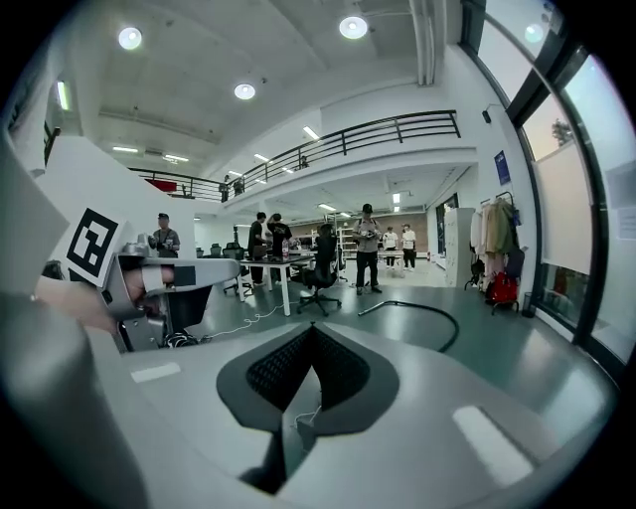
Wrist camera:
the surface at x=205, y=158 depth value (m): 5.84
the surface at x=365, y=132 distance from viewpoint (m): 2.71
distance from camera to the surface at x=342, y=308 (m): 2.01
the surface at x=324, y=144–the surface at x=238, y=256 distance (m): 3.35
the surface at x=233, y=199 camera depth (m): 4.75
